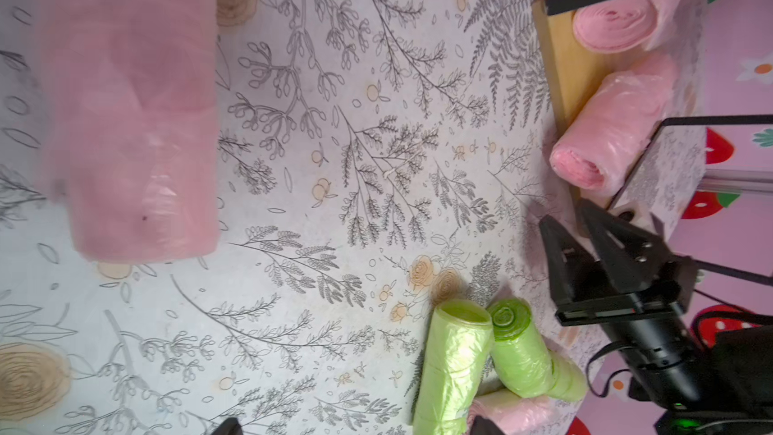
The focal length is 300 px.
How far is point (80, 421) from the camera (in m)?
0.16
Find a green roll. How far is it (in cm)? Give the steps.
Position in the image: (461, 327)
Opposite edges: (422, 372), (478, 385)
Size in the image = sqrt((478 - 422)^2 + (385 - 372)^2) = 57 px
True size: about 5.0 cm
Depth = focal length * true size / size in the image = 300 * 5.0 / 57 = 26.3 cm
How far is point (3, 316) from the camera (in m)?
0.13
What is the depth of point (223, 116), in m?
0.15
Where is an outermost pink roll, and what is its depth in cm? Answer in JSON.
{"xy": [125, 31], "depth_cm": 9.6}
